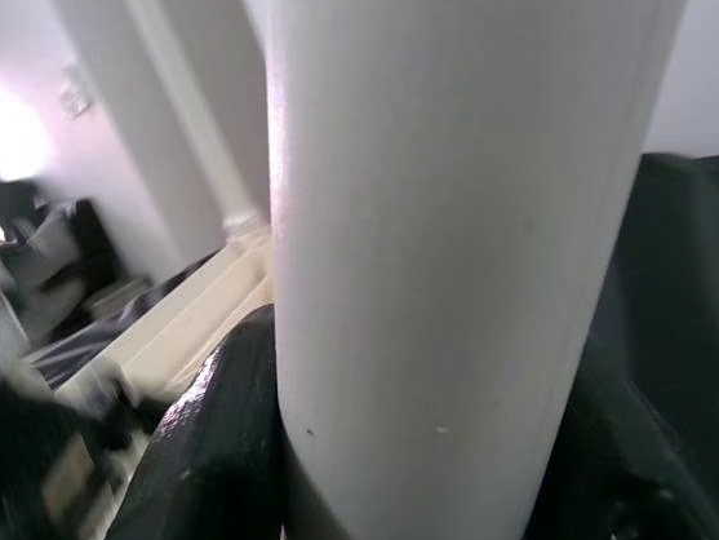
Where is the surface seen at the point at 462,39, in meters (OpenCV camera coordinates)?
(0.009, -0.021, 0.048)

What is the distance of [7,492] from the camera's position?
4.99 inches

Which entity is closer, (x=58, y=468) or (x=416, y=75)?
(x=416, y=75)

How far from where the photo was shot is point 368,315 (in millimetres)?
53

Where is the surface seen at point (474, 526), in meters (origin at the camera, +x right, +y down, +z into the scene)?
(0.013, 0.029, 0.059)

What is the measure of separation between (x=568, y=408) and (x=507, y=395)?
0.012 metres

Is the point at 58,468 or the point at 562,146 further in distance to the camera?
the point at 58,468

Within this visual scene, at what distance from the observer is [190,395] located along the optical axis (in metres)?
0.062

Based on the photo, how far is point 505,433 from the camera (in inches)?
2.21

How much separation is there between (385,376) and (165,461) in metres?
0.025

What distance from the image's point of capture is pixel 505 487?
59 mm

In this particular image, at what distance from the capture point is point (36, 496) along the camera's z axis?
134 millimetres

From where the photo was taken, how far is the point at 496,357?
0.053 m

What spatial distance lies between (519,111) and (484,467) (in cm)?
3.7

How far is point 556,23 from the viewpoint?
0.048 meters

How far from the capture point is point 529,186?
0.052 metres

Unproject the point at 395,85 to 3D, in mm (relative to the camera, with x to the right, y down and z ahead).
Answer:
(3, -18, 50)

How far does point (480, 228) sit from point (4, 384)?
0.132m

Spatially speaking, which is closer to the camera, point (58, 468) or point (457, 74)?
point (457, 74)

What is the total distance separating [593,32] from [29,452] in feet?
0.505

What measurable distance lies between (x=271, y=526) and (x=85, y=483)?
0.119 m
